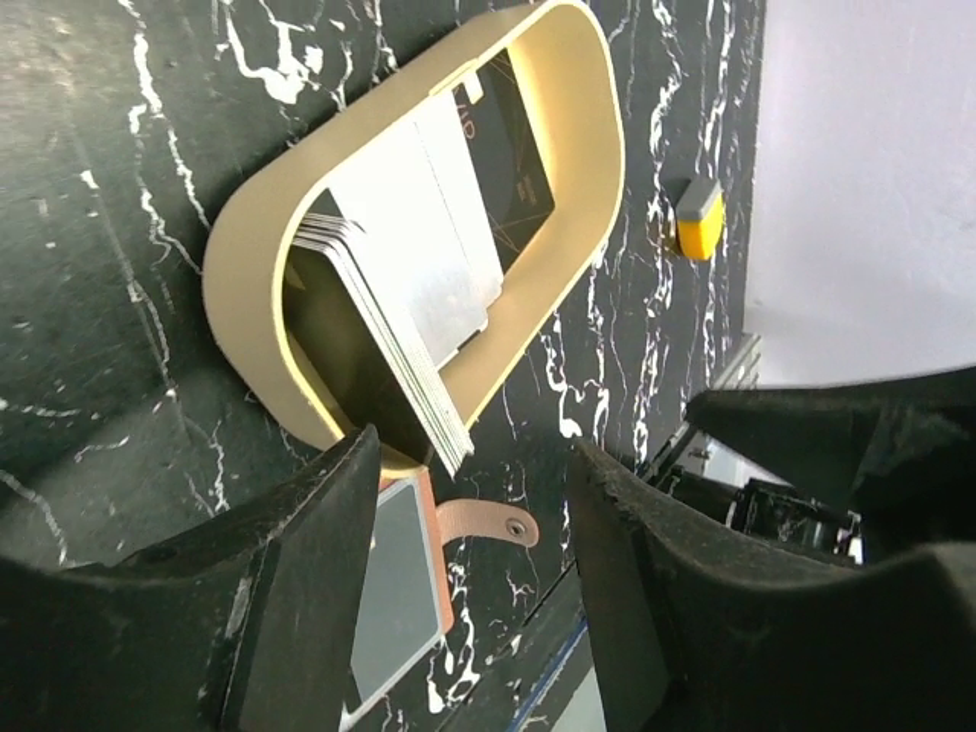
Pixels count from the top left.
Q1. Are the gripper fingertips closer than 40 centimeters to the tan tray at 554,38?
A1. yes

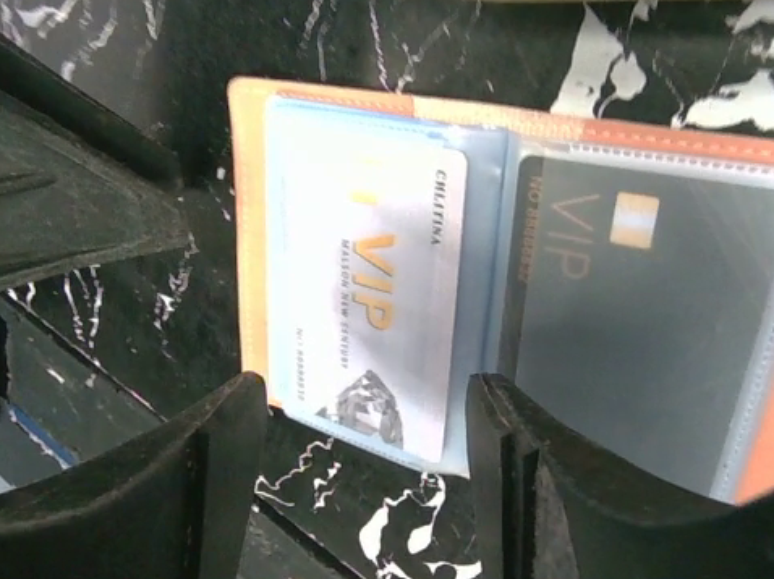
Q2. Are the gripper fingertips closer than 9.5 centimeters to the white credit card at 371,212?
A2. yes

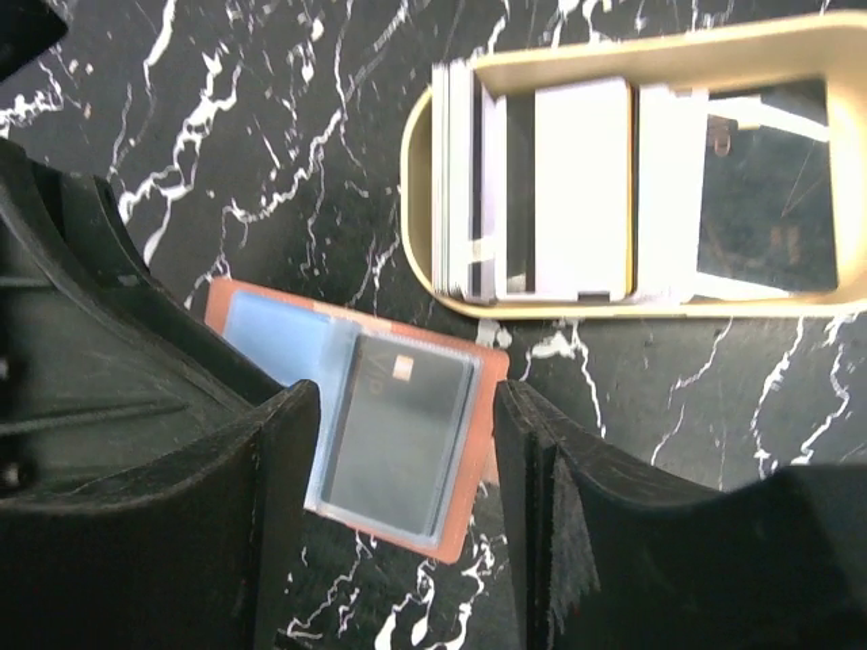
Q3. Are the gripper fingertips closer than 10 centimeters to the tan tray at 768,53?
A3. no

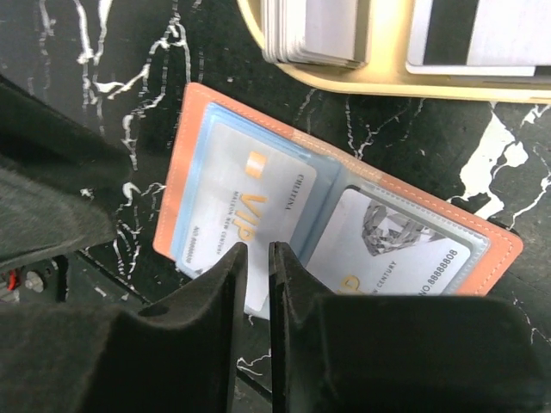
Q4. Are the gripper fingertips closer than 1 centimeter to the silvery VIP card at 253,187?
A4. no

